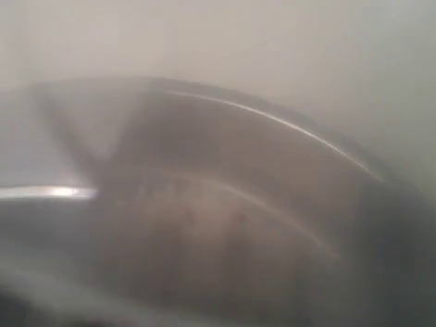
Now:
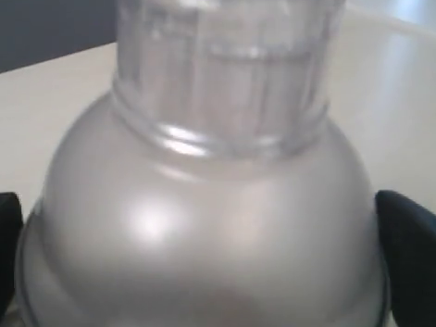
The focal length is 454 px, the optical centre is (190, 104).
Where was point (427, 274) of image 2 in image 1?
on the gripper
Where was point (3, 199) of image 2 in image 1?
on the gripper
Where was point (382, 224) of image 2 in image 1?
on the gripper
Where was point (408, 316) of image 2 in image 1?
on the gripper
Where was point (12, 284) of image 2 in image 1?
on the gripper
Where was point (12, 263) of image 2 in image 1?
on the gripper
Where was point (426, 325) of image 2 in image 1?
on the gripper
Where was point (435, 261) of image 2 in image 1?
on the gripper
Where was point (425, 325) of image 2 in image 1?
on the gripper
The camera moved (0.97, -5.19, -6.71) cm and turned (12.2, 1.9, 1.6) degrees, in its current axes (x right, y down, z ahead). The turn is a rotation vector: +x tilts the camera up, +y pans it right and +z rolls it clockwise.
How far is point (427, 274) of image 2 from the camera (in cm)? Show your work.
Same point in image 1: it moves with the camera, so can't triangulate
Depth by eye ~ 9.3 cm
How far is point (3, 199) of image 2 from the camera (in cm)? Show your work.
Same point in image 1: it moves with the camera, so can't triangulate
Depth by eye ~ 11.2 cm
